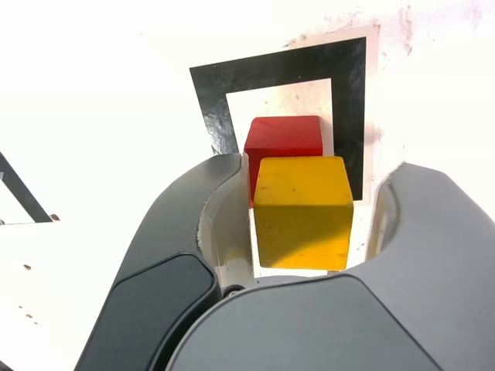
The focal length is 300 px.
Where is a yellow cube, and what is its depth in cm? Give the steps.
Location: (303, 212)
Edge pixels: (254, 213), (353, 213)
Span in the image = 353 - 254 = 99 px
Actual span ~ 3.7 cm
Depth = focal length * actual span / span in the image = 300 * 3.7 / 99 = 11.2 cm
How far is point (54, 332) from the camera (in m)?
0.411
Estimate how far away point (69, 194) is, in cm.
25.0
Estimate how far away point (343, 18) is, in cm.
14.9
